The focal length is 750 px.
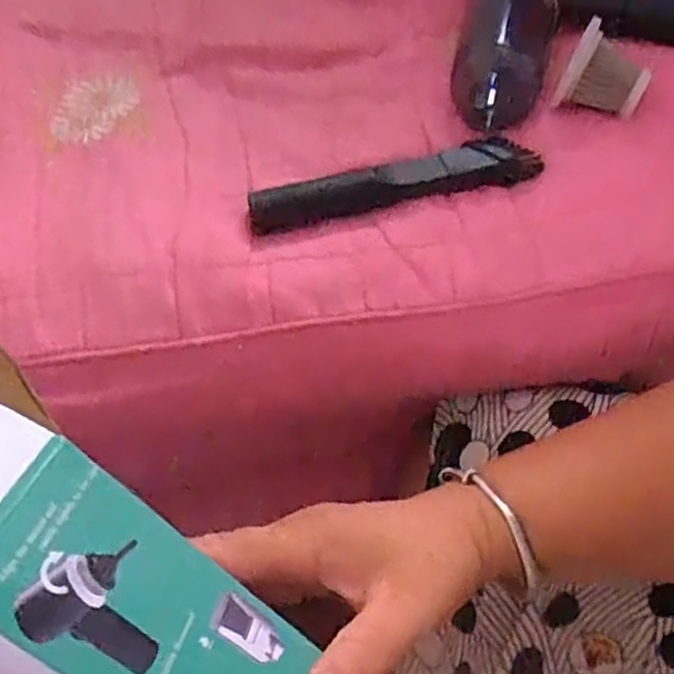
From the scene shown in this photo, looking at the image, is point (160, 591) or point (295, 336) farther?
point (295, 336)

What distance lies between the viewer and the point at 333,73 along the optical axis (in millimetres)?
497

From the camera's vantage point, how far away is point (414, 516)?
32.2cm

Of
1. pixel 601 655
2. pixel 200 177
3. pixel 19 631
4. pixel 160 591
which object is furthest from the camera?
pixel 200 177

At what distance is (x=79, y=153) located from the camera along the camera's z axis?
0.455m

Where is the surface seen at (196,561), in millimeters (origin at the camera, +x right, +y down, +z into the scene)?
(-47, 76, 251)

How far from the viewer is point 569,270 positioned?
15.99 inches

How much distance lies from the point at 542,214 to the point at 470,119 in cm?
7.0

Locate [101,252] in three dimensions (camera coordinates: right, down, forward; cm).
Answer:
(-12.0, -4.2, 39.9)

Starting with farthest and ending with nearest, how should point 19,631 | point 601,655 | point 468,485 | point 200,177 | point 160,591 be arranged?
point 200,177, point 601,655, point 468,485, point 160,591, point 19,631

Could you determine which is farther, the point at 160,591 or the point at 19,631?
the point at 160,591

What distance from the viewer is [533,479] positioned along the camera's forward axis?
0.362 metres

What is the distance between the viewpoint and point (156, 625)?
0.747ft

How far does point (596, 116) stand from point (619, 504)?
0.229 meters

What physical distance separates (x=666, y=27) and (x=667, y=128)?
4.21 inches

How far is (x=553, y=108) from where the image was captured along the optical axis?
1.477ft

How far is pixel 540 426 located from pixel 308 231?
0.165m

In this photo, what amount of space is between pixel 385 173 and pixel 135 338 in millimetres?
157

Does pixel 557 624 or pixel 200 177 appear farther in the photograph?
pixel 200 177

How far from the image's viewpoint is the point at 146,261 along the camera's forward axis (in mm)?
399

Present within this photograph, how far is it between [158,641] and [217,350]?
186 millimetres

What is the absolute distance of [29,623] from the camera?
20.2 centimetres

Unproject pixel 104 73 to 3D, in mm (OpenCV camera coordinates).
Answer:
(-147, -166, 510)
